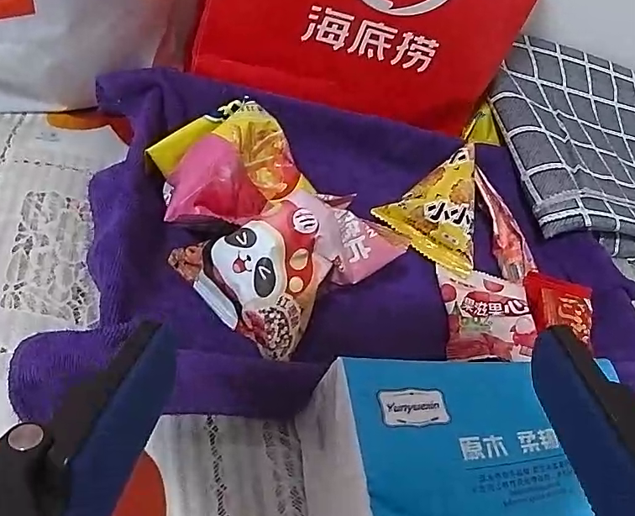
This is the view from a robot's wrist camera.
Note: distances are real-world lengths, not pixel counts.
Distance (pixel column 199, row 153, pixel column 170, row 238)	4.6 centimetres
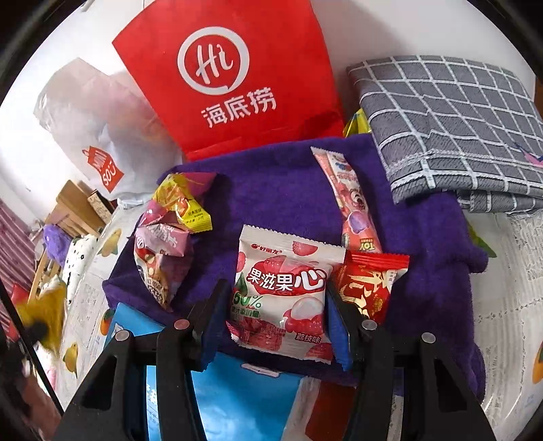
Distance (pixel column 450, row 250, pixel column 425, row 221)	3.8 centimetres
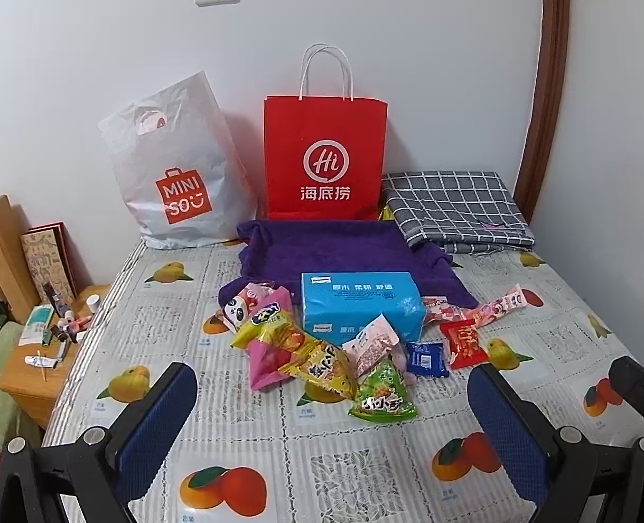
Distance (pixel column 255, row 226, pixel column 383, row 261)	24.5 centimetres
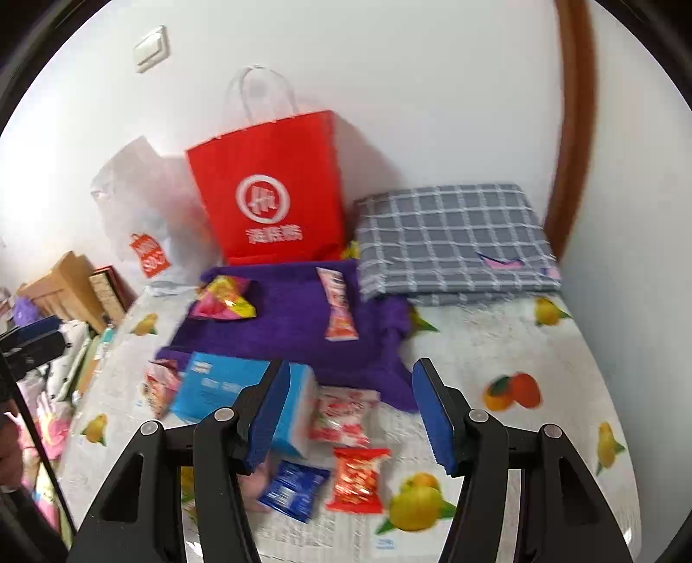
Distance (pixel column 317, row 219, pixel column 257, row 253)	13.4 centimetres
